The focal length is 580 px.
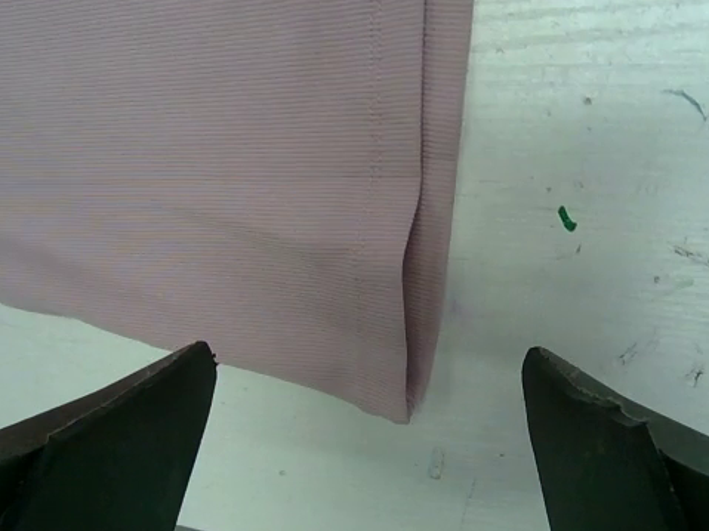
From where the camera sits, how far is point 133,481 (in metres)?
0.106

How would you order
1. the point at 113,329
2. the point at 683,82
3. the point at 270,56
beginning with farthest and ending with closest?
the point at 113,329
the point at 270,56
the point at 683,82

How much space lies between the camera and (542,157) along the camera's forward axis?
0.172 m

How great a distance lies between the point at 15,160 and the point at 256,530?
18.6 cm

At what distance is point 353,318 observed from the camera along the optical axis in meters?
0.208

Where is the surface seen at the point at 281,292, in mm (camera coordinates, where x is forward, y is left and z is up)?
(216, 26, -10)

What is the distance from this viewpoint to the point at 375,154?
190 mm

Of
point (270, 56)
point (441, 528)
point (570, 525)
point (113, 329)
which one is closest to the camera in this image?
point (570, 525)

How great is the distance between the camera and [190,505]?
26.5 cm

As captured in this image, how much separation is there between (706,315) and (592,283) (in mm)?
34

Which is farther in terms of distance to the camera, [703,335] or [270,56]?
[270,56]

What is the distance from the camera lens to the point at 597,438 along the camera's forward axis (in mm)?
94

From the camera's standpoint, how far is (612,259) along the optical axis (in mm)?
172

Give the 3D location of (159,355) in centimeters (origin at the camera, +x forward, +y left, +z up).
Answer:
(24.7, 8.2, -3.8)

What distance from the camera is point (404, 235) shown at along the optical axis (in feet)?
0.633

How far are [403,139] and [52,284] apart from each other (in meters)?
0.169

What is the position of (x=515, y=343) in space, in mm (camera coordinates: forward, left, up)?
(190, -54, -26)

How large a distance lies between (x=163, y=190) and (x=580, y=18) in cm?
15.4

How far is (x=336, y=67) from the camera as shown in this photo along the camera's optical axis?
0.188m

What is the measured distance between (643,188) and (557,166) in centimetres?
2.5

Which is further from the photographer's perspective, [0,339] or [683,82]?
[0,339]

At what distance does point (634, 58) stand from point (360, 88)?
8.1 centimetres
